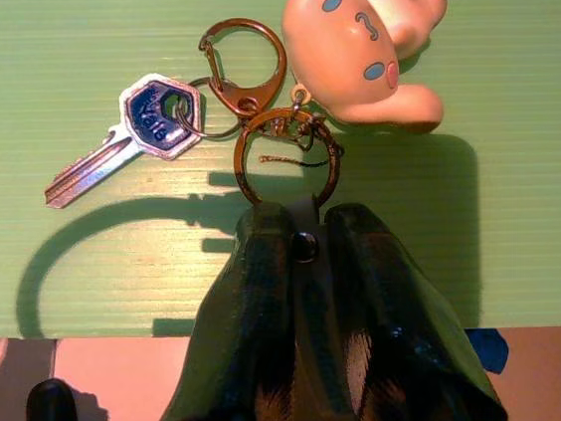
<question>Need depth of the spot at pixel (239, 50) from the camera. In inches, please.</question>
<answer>5.6</answer>
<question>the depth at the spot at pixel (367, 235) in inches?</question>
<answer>3.1</answer>
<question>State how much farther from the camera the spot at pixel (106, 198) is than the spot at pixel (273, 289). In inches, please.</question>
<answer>2.7</answer>
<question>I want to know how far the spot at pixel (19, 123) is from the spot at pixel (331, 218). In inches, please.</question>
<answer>4.8</answer>
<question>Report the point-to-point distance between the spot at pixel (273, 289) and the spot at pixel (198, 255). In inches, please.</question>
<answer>2.8</answer>
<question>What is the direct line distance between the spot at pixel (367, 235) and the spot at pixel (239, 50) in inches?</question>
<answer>3.8</answer>
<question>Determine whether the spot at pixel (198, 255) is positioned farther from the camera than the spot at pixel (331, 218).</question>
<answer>Yep.</answer>
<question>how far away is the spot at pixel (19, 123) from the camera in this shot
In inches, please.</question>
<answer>5.6</answer>
